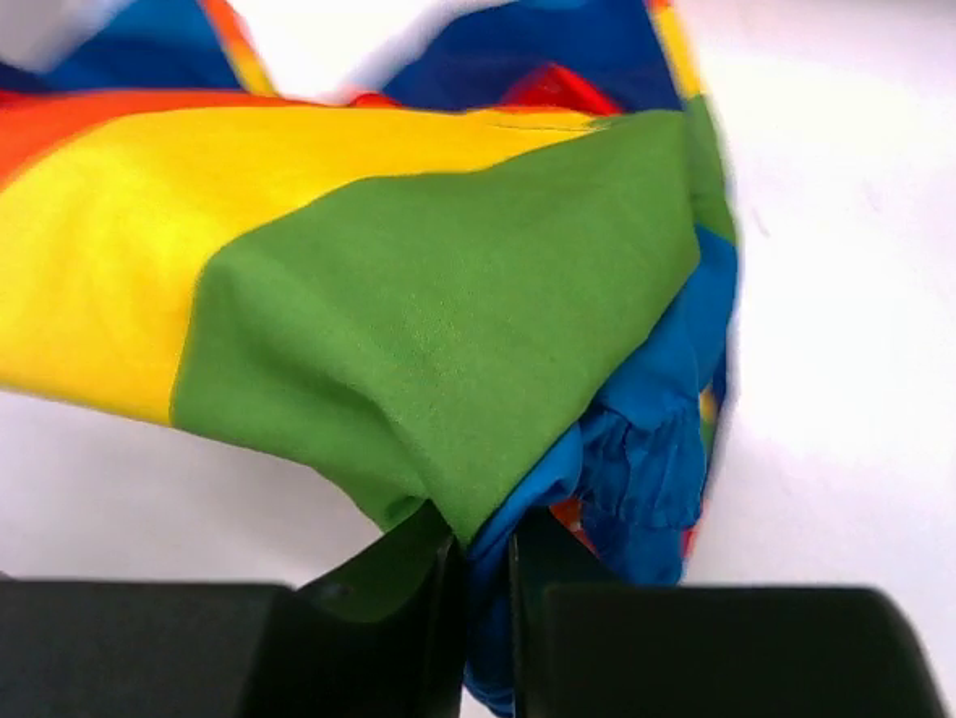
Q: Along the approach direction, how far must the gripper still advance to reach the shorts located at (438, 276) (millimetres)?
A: 17mm
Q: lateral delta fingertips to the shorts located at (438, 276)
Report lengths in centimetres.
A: left: 1.0cm
